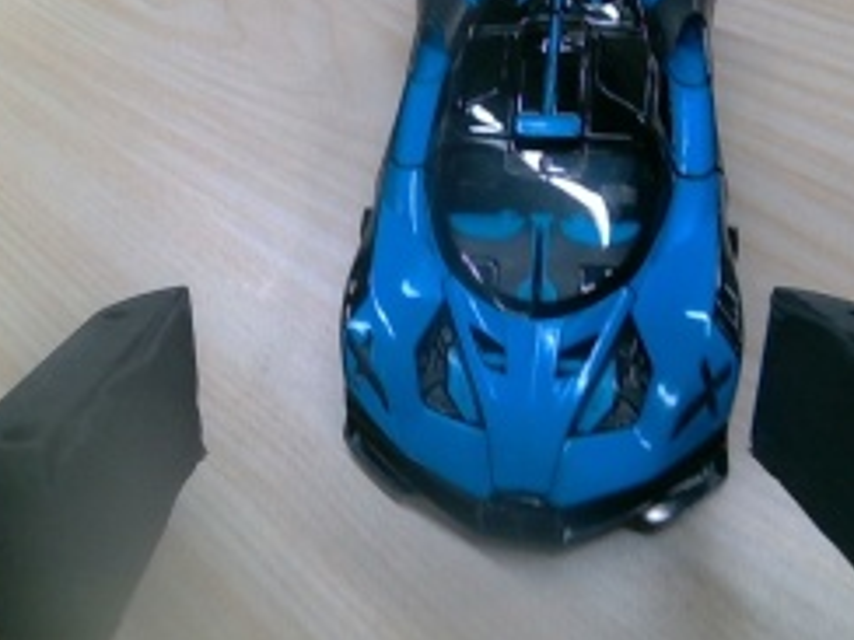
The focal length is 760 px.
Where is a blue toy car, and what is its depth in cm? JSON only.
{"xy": [540, 299], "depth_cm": 12.9}
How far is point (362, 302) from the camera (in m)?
0.14
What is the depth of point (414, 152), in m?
0.14
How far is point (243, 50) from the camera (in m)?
0.21
